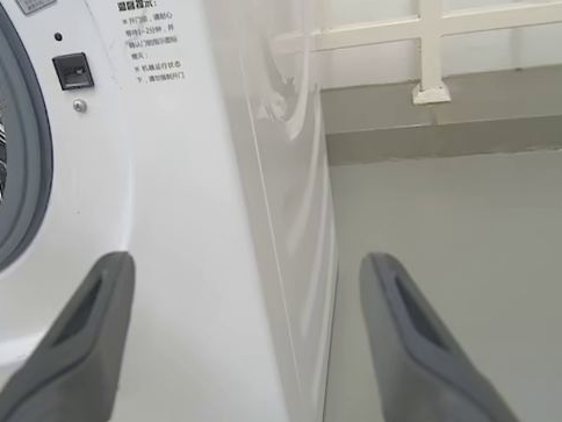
Q: Does the camera see the surface at <136, 20> at a greater distance than the surface at <364, 202>?
A: Nope.
Q: am i right that the surface at <271, 223> is further from camera than the surface at <422, 228>
A: Nope.
Q: Tell me: the surface at <314, 323> or the surface at <375, 236>, which is nearer the camera? Answer in a sentence.
A: The surface at <314, 323> is the nearer one.
Q: How far does the surface at <235, 393> lie from the point of view of this shot in cm? No need to be exact. Answer in a sentence.
A: I'd estimate 44 centimetres.
Q: what's the real distance the surface at <136, 20> to the surface at <364, 202>
Measure in cm. No need to be exact. Tell me briefly.
A: About 77 centimetres.
Q: What's the as-the-crow-flies distance from the surface at <235, 393> to the surface at <271, 223> in cm? No need to be exact. Tell me briefly.
A: Best guess: 14 centimetres.
